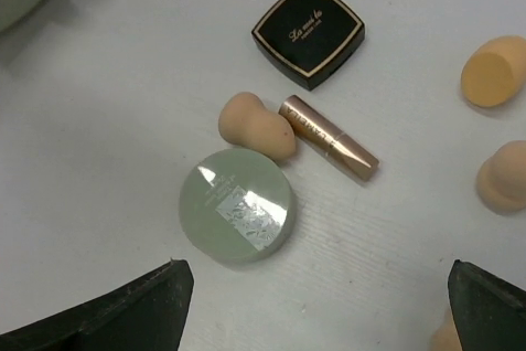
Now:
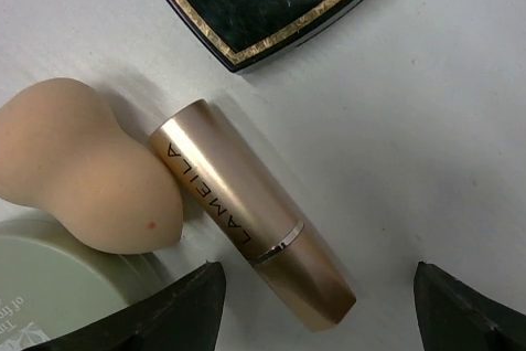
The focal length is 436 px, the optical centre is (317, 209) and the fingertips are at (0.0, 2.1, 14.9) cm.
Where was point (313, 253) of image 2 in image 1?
[347, 146]
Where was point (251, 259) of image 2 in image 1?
[324, 149]
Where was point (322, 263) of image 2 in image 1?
[352, 150]
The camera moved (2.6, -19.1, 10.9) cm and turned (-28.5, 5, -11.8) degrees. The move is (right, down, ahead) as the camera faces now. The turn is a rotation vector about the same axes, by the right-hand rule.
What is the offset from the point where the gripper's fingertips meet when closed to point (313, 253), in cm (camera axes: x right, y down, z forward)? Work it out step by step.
Match in image 1: (347, 146)
Lens distortion: small
Corrected for the turn = (347, 146) rotated by (28.5, -5, 11.8) degrees = (352, -108)
Disparity in y = -108 - 253 = -361 px
Pixels from centre = -108 - 209 = -317 px
Depth = (focal length × move down - pixels from centre × move ahead) / disparity = (436 × (-19.1) - (-317) × 10.9) / (-361) = (-8327.6 - (-3455.3)) / (-361) = -4872.3 / (-361) = 13.5 cm
Right of the camera = (x - centre x) × depth / focal length = (313 - 317) × 13.5 / 436 = -0.1 cm
Down from the camera = (y - centre y) × depth / focal length = (253 - 209) × 13.5 / 436 = 1.4 cm
From the fingertips = (right, down, depth) - fingertips = (-0.1, 1.4, 13.5) - (0.0, 2.1, 14.9) = (-0.1, -0.7, -1.4) cm
Between the fingers? maybe
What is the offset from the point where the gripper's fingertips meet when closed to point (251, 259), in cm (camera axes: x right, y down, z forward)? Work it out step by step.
Match in image 1: (324, 149)
Lens distortion: small
Corrected for the turn = (324, 149) rotated by (28.5, -5, 11.8) degrees = (324, -111)
Disparity in y = -111 - 259 = -370 px
Pixels from centre = -111 - 209 = -320 px
Depth = (focal length × move down - pixels from centre × move ahead) / disparity = (436 × (-19.1) - (-320) × 10.9) / (-370) = (-8327.6 - (-3488)) / (-370) = -4839.6 / (-370) = 13.1 cm
Right of the camera = (x - centre x) × depth / focal length = (251 - 317) × 13.1 / 436 = -2.0 cm
Down from the camera = (y - centre y) × depth / focal length = (259 - 209) × 13.1 / 436 = 1.5 cm
From the fingertips = (right, down, depth) - fingertips = (-2.0, 1.5, 13.1) - (0.0, 2.1, 14.9) = (-2.0, -0.6, -1.8) cm
Between the fingers? maybe
